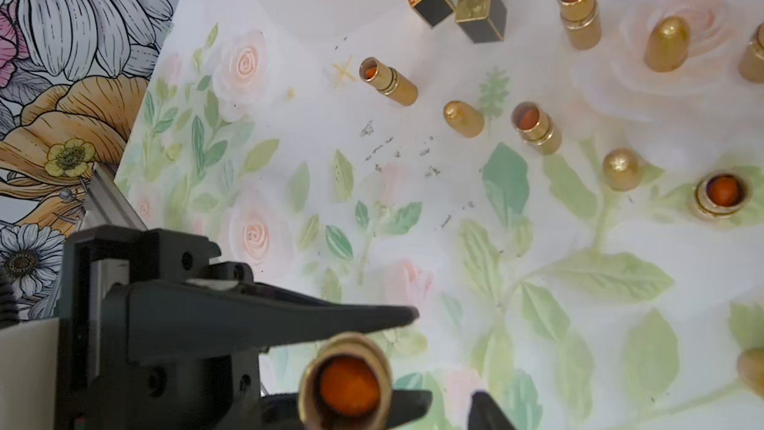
Tell the distance of the fingers tips to the gold lipstick. Report lengths in millimeters. No need to be exact. Answer in JSON.
Answer: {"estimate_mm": 19}
